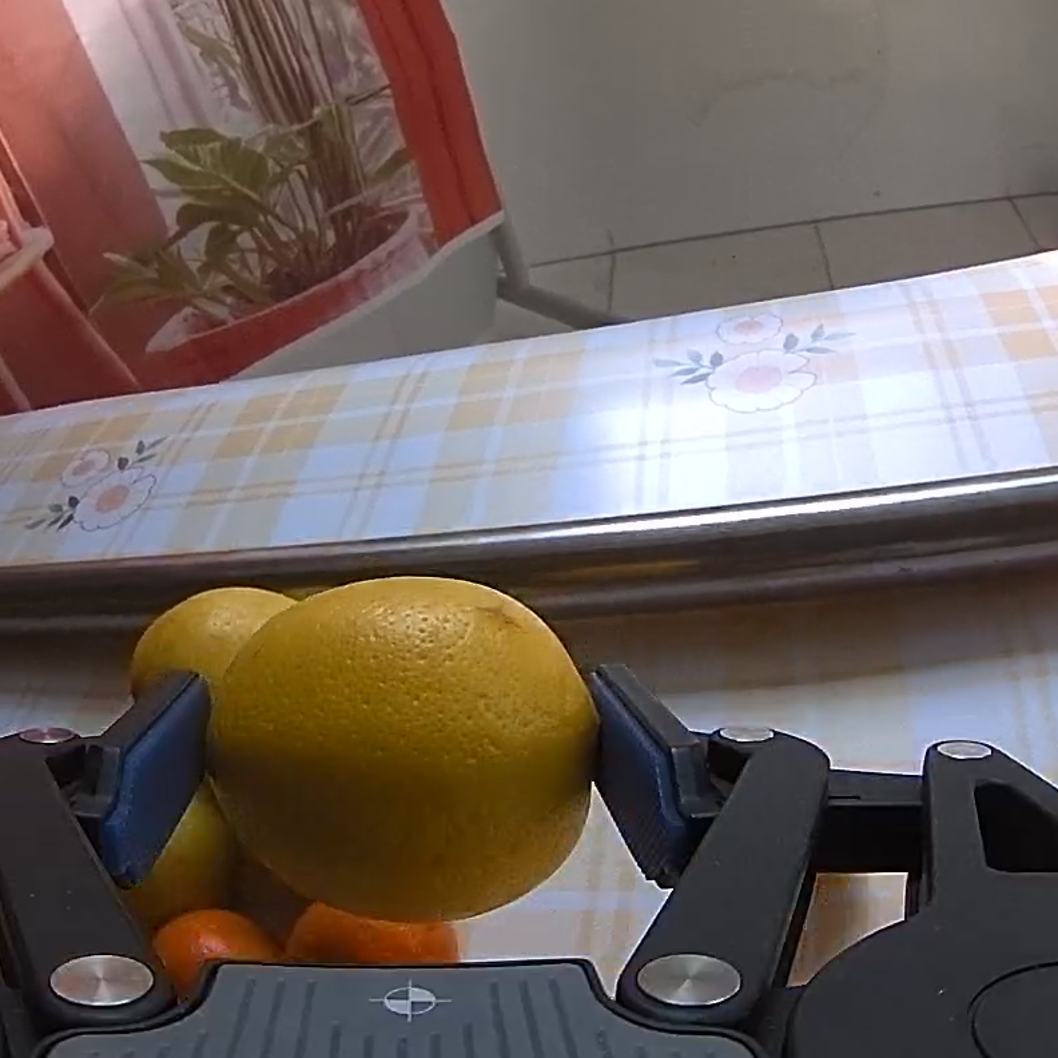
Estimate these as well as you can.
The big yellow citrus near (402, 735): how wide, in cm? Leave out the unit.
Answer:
4.9
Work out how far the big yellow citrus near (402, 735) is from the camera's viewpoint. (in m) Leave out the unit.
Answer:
0.115
